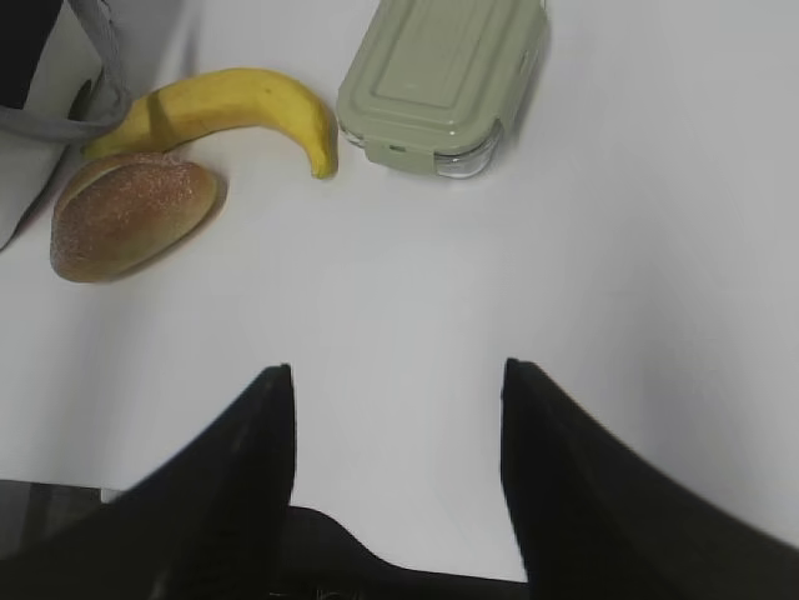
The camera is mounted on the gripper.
> From the wrist camera, does the banana near (239, 101) show up left or right of the gripper?
Left, no doubt.
> How far ahead along the tool axis is the banana near (239, 101) from the TCP in cm?
33.6 centimetres.
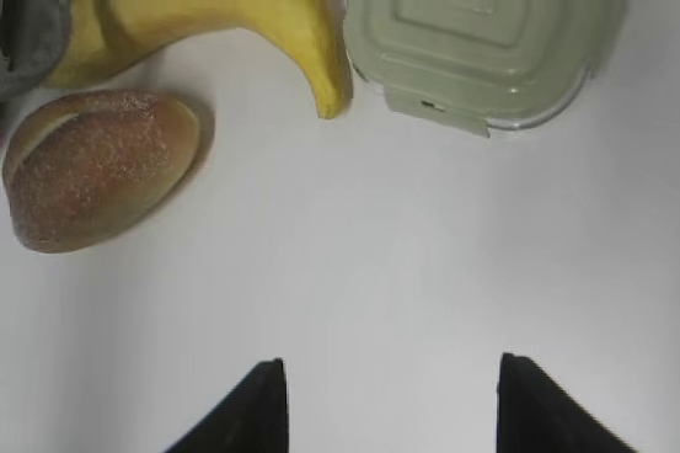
> From the wrist camera, does the bread show up left or right of the gripper?
Left, no doubt.
> How far ahead along the tool axis is the lunch box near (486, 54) from the TCP in cm?
14.5 centimetres.
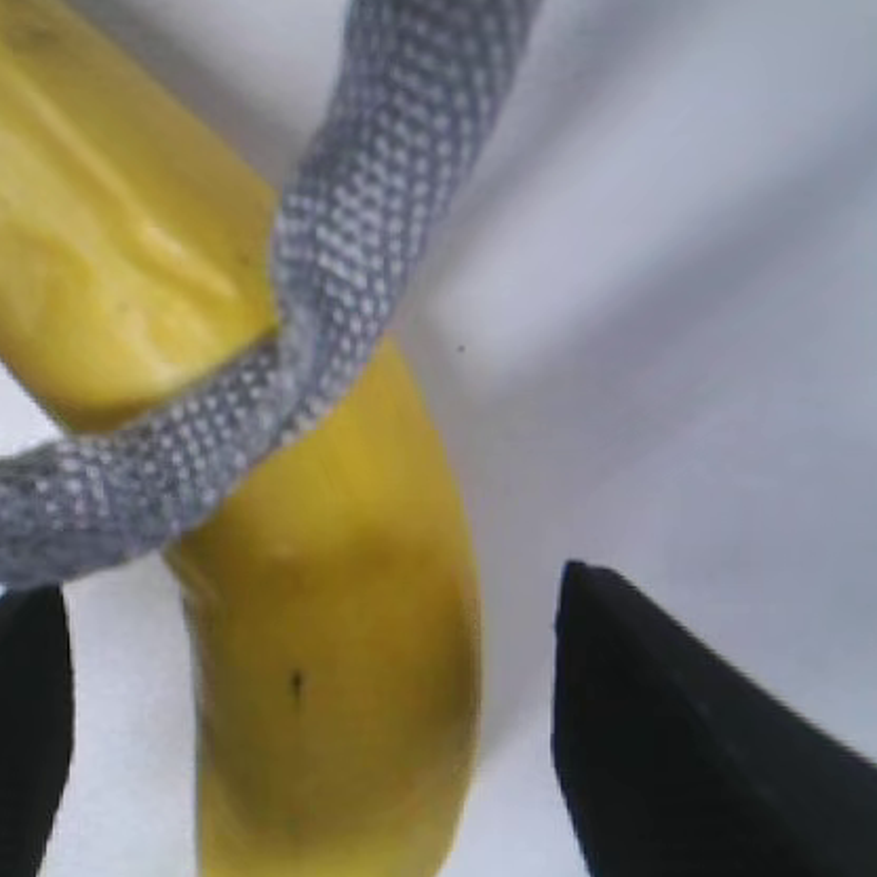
> From the wrist camera, does the grey bag handle near (125, 464) show up left or right of the gripper?
Left, no doubt.
